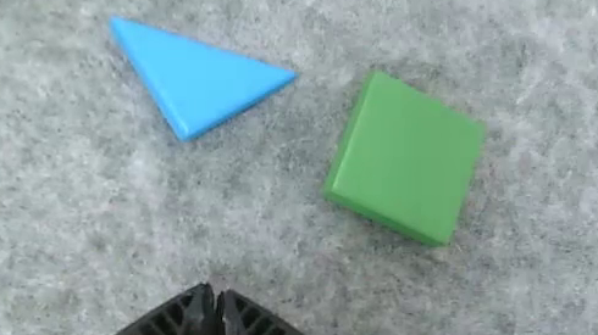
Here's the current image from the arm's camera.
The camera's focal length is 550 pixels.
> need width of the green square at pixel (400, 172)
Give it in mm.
The green square at pixel (400, 172): about 36 mm.
